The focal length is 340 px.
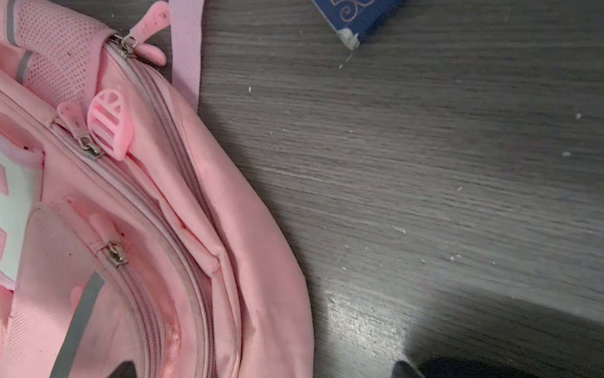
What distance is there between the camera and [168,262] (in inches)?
7.25

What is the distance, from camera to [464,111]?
15.9 cm

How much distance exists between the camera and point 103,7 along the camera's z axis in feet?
0.764

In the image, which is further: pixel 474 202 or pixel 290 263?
pixel 290 263

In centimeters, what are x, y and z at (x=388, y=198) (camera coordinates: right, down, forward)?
(4.3, 0.5, 17.7)

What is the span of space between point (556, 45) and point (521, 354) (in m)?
0.125

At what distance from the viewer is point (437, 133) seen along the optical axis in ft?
0.539

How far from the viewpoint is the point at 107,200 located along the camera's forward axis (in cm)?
19.1

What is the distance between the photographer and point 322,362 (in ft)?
0.676

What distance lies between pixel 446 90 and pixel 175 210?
0.151m

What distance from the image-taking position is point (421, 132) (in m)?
0.167

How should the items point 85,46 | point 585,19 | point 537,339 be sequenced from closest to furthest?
point 585,19 < point 537,339 < point 85,46

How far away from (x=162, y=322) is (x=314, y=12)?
178 millimetres

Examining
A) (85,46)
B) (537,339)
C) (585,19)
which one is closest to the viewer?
(585,19)

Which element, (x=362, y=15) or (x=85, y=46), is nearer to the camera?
(x=362, y=15)

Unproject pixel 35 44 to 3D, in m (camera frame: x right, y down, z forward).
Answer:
(-0.181, -0.092, 0.209)

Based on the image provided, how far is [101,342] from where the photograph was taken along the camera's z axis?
0.177 meters

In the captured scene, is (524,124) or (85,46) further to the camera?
(85,46)

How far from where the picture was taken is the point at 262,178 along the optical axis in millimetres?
203

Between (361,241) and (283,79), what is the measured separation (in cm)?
9.4

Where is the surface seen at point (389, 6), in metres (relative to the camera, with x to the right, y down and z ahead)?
(0.038, -0.077, 0.156)

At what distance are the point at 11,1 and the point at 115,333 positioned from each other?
0.721 feet

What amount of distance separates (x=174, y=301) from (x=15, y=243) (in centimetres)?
15.0
